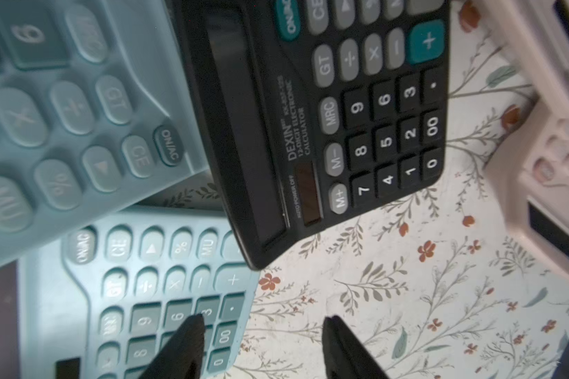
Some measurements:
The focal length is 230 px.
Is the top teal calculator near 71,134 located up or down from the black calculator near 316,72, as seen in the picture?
down
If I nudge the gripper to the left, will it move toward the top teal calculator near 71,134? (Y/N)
Y.
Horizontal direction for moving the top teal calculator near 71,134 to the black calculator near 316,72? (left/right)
right
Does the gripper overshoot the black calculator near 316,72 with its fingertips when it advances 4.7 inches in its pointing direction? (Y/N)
Y.
